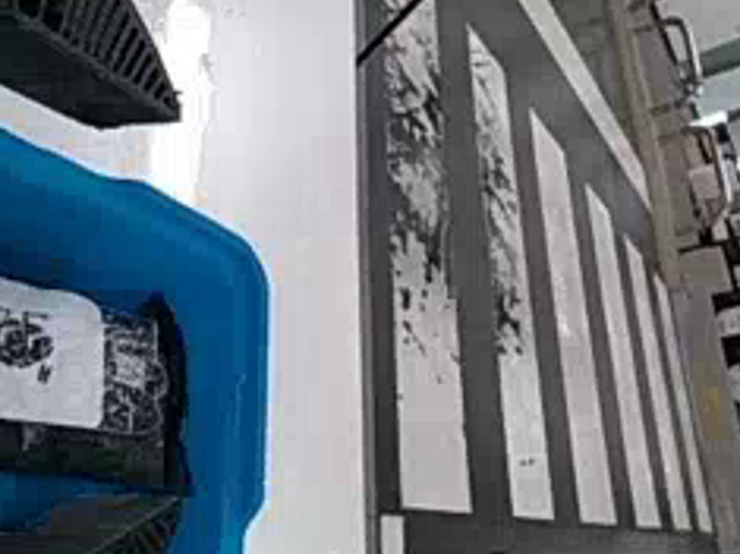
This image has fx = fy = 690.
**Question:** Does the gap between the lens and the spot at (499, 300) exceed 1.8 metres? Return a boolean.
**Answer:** true

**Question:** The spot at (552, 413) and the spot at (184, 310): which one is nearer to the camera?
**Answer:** the spot at (184, 310)

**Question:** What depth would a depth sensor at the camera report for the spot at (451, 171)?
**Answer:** 2.66 metres

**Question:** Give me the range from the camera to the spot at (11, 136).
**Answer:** 0.24 metres

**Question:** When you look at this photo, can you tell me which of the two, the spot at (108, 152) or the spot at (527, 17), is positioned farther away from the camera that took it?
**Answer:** the spot at (527, 17)

